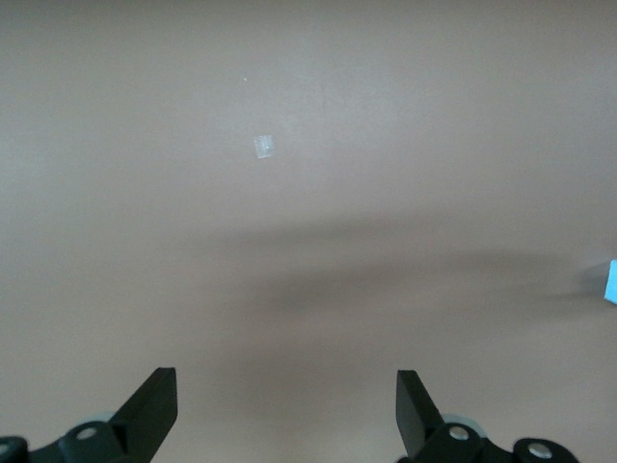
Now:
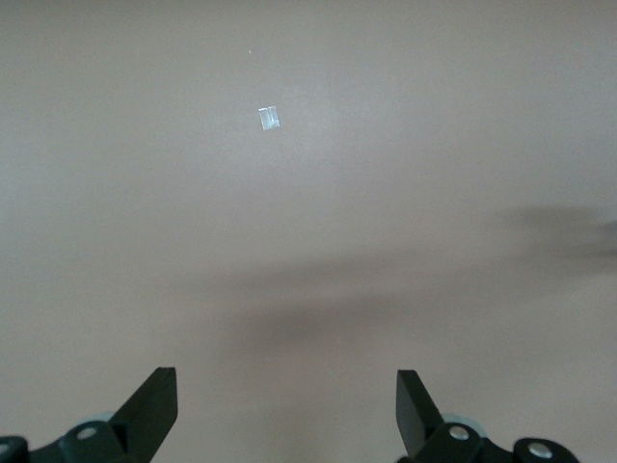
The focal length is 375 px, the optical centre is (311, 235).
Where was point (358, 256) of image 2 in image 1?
[350, 281]
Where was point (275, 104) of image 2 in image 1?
[270, 133]
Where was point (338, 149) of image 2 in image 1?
[332, 177]
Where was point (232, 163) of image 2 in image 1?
[227, 190]
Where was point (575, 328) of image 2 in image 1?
[562, 354]
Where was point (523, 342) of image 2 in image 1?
[511, 366]
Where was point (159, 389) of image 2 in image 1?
on the gripper
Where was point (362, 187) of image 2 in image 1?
[355, 215]
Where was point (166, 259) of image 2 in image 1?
[164, 280]
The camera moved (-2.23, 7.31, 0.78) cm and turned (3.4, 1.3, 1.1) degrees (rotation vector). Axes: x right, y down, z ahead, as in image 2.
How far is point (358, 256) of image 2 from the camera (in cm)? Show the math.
Same point in image 1: (350, 281)
Lens distortion: small
Corrected for the turn = (350, 281) rotated by (-3.4, -1.3, -1.1) degrees = (343, 303)
Parallax in y = 303 - 256 = 47 px
Pixels from centre = 303 - 235 = 68 px
Depth = (focal length · move down - pixels from centre · move ahead) / parallax = (375 · 7.31 - 68 · 0.78) / 47 = (2741.25 - 53.04) / 47 = 2688.21 / 47 = 57.2 cm
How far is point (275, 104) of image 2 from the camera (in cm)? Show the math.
Same point in image 1: (270, 133)
Lens distortion: small
Corrected for the turn = (270, 133) rotated by (-3.4, -1.3, -1.1) degrees = (260, 157)
Parallax in y = 157 - 104 = 53 px
Pixels from centre = 157 - 235 = -78 px
Depth = (focal length · move down - pixels from centre · move ahead) / parallax = (375 · 7.31 - (-78) · 0.78) / 53 = (2741.25 - (-60.84)) / 53 = 2802.09 / 53 = 52.9 cm
